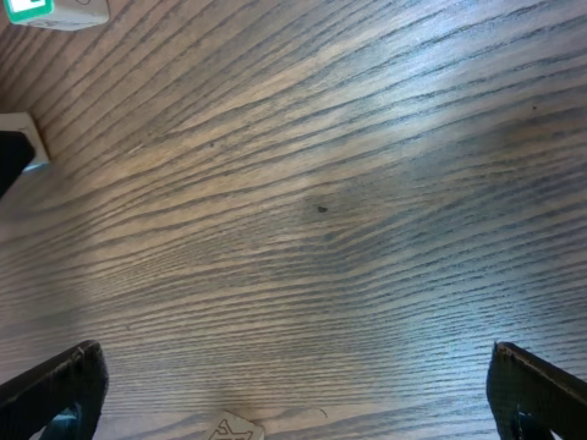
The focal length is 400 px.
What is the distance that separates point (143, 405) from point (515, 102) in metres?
0.29

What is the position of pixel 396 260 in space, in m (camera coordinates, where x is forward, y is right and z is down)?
(0.171, 0.045, 0.018)

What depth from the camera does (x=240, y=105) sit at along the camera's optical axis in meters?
0.18

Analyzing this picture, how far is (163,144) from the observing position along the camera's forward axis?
20.1 cm

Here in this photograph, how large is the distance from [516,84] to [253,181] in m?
0.11

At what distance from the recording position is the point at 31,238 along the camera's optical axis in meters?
0.27

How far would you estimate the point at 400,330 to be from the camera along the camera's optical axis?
0.18 meters

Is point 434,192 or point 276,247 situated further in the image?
point 276,247

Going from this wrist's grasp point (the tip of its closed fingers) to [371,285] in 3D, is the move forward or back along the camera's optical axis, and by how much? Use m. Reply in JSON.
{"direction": "forward", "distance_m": 0.084}

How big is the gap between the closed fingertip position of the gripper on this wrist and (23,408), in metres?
0.05

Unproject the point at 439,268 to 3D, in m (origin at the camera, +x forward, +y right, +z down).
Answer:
(0.164, 0.061, 0.020)

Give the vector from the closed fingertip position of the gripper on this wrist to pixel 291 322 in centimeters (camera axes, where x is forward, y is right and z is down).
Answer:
(10.8, -0.1, 1.8)

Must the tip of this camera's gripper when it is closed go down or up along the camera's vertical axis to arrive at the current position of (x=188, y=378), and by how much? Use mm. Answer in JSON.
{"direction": "down", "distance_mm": 65}

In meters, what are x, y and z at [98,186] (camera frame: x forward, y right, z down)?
(0.228, -0.112, -0.019)

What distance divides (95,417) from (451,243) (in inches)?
5.28

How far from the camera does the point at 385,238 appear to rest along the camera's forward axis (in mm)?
170

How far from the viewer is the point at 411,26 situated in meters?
0.14

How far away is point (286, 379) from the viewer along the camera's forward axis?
0.22 m

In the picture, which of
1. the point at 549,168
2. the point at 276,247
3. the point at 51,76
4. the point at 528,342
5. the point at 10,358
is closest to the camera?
the point at 549,168

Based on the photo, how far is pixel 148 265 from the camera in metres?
0.23

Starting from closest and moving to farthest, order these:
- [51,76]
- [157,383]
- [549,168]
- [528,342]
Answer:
1. [549,168]
2. [528,342]
3. [51,76]
4. [157,383]

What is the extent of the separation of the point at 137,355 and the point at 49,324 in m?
0.08

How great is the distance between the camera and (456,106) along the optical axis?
0.14 metres

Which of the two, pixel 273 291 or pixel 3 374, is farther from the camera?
pixel 3 374

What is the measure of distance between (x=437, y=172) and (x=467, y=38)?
48 millimetres

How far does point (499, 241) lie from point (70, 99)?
224 millimetres

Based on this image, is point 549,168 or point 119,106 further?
point 119,106
